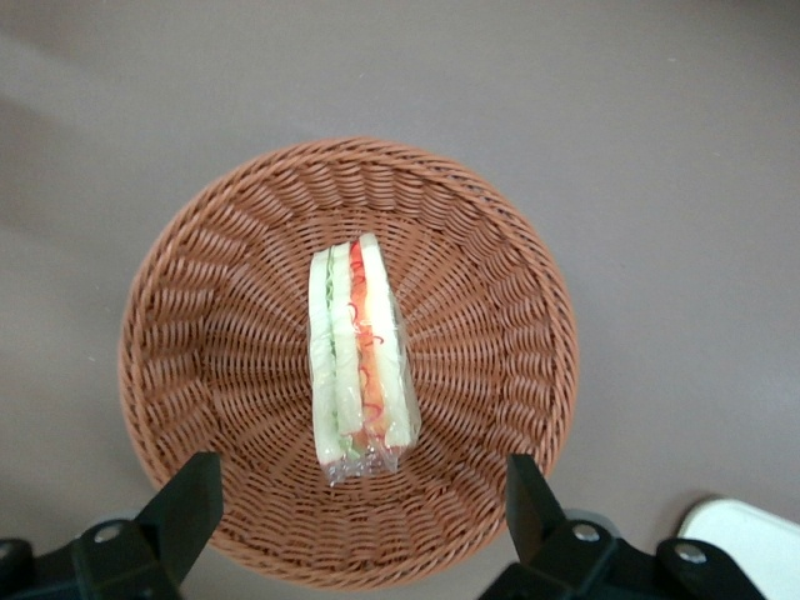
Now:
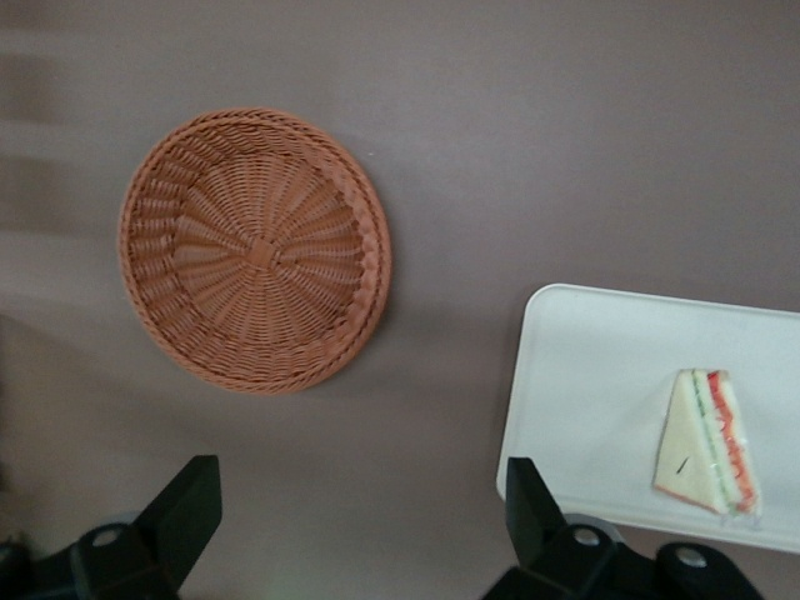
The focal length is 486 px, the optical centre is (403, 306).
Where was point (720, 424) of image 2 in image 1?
out of view
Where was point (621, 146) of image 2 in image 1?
out of view
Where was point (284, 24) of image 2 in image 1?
[483, 57]
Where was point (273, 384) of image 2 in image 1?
[322, 572]
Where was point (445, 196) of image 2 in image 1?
[623, 349]
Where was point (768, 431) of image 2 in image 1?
out of view
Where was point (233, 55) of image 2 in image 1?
[397, 70]
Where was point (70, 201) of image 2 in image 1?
[54, 187]
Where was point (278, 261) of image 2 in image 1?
hidden
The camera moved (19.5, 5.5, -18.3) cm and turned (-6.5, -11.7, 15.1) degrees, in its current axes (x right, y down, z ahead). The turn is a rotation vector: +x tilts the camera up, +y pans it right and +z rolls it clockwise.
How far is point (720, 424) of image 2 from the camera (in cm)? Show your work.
Same point in image 1: out of view, so can't triangulate
Depth ~ 48.1 cm
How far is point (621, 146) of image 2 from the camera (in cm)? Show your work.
Same point in image 1: out of view, so can't triangulate
Depth ~ 48.7 cm
